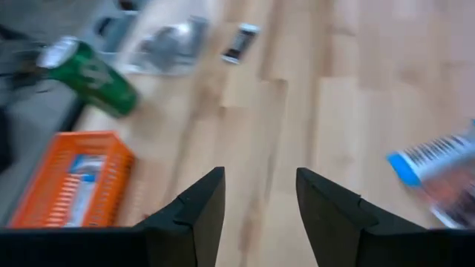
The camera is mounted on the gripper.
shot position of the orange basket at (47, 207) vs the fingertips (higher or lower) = lower
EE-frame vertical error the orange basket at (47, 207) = down: 6 in
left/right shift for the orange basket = left: 10 in
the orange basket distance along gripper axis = 7 in
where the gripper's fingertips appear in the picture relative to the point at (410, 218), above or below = above
